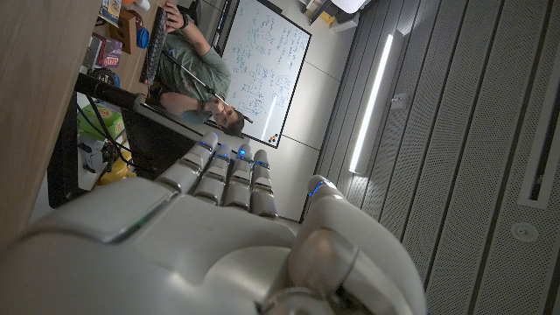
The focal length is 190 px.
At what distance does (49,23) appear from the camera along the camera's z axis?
0.245 m

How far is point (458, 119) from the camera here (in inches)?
47.06

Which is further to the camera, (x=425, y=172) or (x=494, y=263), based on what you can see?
(x=425, y=172)

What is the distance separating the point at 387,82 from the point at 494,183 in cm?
105.5

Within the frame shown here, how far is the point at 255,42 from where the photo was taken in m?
1.921

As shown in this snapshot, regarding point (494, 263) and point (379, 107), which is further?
point (379, 107)

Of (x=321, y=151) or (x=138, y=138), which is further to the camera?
(x=321, y=151)

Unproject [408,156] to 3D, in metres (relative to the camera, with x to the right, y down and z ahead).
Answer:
(0.965, -0.041, 1.419)

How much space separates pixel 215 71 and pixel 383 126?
1.453 meters

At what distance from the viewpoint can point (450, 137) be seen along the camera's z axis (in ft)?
3.971

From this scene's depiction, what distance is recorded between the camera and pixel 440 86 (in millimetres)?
1343

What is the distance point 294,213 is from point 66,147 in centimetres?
221.1

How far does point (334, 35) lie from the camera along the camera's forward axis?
237.5 cm

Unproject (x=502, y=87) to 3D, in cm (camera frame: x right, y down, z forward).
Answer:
(122.7, -37.2, 105.2)

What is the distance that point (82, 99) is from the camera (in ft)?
1.723

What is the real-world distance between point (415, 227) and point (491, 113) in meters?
0.720

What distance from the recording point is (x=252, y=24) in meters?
1.903

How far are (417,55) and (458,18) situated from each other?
280 millimetres

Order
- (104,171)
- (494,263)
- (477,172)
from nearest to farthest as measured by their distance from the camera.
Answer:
(104,171), (494,263), (477,172)

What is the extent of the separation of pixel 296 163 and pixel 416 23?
1624 millimetres

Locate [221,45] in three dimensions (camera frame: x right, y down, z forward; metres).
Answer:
(-0.524, -1.042, 1.866)

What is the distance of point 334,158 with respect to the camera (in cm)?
216.2

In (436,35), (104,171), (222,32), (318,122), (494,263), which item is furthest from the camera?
(318,122)
